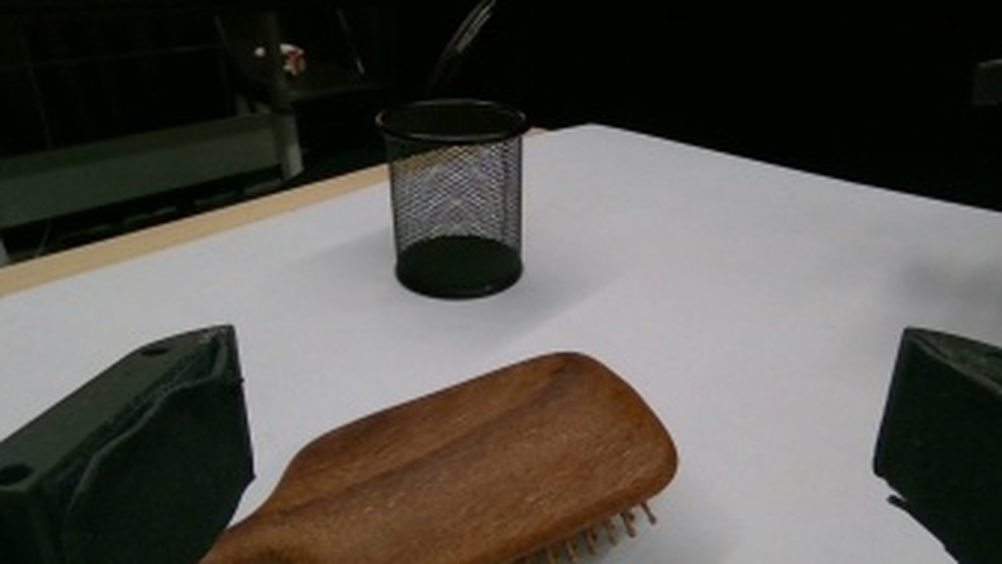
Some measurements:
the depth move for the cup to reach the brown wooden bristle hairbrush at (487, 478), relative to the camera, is closer
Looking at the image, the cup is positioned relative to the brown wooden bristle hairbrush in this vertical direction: up.
